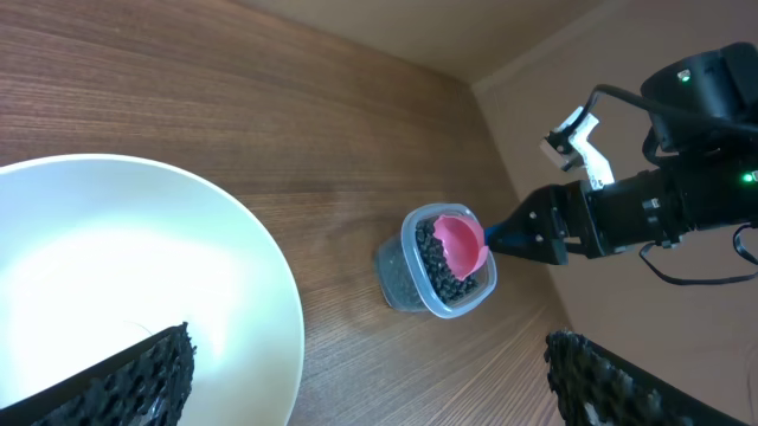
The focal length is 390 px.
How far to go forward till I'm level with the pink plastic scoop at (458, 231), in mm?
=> 325 mm
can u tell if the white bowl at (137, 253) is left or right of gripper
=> left
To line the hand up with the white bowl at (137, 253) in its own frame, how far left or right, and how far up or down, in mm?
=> left: 149 mm, then down: 54 mm
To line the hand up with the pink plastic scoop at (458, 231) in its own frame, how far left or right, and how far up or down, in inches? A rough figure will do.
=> right: 4 in, then down: 6 in
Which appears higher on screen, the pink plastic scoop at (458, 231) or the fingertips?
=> the pink plastic scoop at (458, 231)
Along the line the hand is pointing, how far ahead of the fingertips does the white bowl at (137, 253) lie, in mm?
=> 130 mm
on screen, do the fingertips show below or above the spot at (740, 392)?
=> above
